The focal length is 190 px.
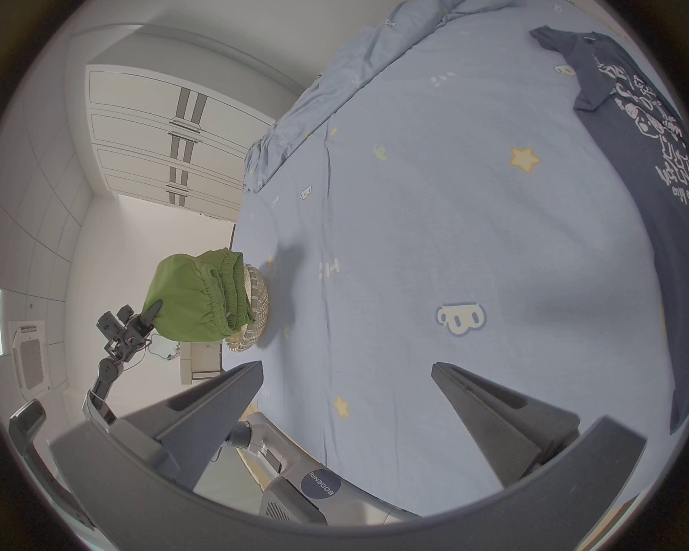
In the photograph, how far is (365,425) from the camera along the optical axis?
22.5 cm

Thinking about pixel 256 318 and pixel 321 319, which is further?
pixel 256 318

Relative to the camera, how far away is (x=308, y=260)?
1.291 ft

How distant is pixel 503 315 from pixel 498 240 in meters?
0.076

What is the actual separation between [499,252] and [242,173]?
1.808 meters

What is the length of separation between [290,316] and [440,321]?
0.323 m

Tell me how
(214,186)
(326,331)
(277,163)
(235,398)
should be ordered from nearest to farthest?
1. (235,398)
2. (326,331)
3. (277,163)
4. (214,186)

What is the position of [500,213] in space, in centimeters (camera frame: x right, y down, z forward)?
(16.5, -6.5, 15.7)

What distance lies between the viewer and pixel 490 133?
0.163m

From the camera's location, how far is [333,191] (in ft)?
1.224

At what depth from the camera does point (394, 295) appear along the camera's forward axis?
23.8 centimetres

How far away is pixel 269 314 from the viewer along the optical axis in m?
0.494

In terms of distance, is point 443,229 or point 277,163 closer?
point 443,229

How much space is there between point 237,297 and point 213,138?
1369 millimetres

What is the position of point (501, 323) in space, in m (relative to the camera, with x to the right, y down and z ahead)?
(0.152, 0.047, 0.144)

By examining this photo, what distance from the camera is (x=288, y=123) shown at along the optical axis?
1.994 feet

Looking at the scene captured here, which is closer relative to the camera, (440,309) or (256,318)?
(440,309)

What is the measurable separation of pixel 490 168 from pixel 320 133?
1.682ft

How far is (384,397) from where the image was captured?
21.7 cm

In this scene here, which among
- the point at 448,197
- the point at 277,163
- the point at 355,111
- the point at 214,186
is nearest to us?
the point at 448,197

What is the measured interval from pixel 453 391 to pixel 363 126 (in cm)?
46.7

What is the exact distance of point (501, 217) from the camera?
15.6 cm

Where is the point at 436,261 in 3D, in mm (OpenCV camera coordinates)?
(108, -16, 205)
